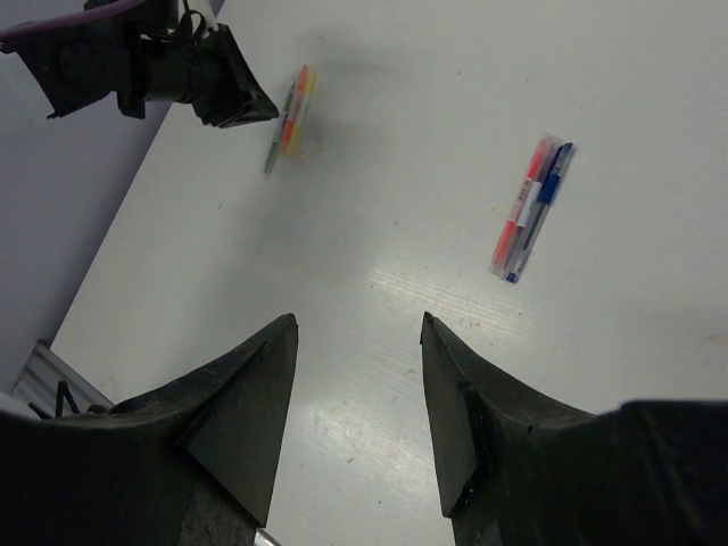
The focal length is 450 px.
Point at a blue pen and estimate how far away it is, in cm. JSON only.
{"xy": [544, 199], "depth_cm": 43.5}
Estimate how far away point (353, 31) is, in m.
0.618
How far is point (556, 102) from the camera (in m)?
0.461
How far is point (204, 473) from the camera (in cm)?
7.1
